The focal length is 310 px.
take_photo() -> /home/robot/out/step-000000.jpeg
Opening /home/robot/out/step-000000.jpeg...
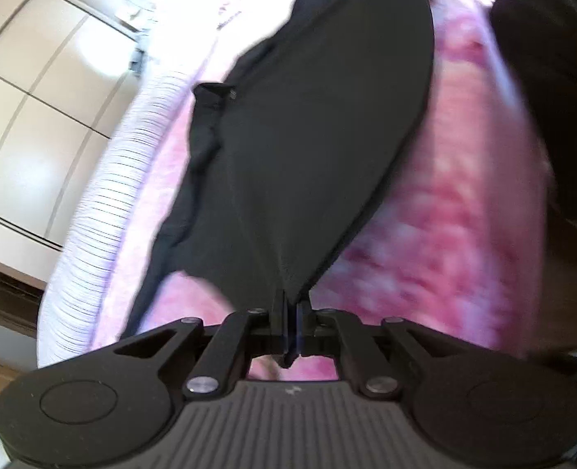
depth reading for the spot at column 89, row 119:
1579 mm.
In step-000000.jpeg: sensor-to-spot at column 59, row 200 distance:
1502 mm.
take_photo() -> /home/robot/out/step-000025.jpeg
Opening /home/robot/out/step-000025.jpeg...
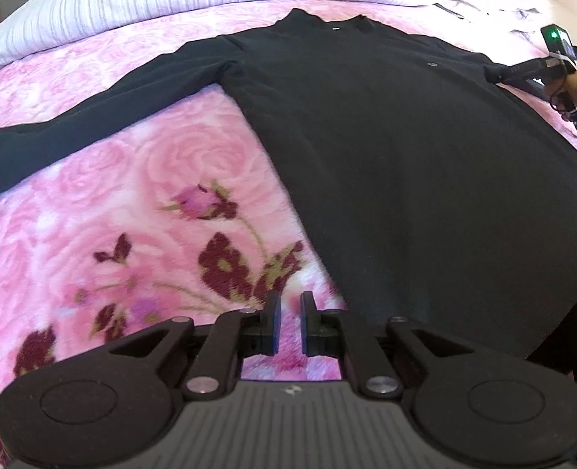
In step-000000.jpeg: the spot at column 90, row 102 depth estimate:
1567 mm.
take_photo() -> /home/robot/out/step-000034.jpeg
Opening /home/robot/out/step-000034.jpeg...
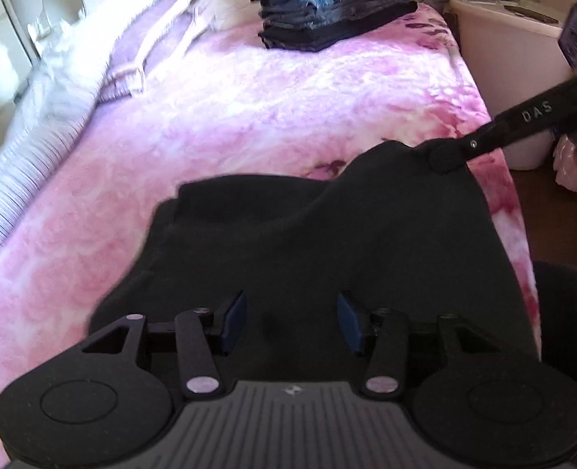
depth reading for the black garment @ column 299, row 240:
200 mm.
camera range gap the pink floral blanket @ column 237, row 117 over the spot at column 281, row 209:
190 mm.
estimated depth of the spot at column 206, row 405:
55 mm.
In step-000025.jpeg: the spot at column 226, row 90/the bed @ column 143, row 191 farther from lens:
The spot at column 226, row 90.
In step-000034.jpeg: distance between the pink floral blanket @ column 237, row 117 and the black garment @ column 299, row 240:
286 mm.
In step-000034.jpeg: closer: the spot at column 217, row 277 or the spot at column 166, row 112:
The spot at column 217, row 277.
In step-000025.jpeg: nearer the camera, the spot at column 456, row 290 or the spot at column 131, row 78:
The spot at column 456, row 290.
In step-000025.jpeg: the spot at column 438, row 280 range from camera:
182 mm.
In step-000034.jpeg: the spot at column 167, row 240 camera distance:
227 mm.
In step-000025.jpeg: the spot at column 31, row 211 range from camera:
192 mm.
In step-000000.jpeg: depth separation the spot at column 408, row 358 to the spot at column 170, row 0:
917 mm.
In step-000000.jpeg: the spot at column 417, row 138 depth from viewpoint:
207 mm.
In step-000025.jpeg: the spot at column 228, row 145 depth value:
253 mm.
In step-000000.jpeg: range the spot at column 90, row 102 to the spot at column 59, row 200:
663 mm.
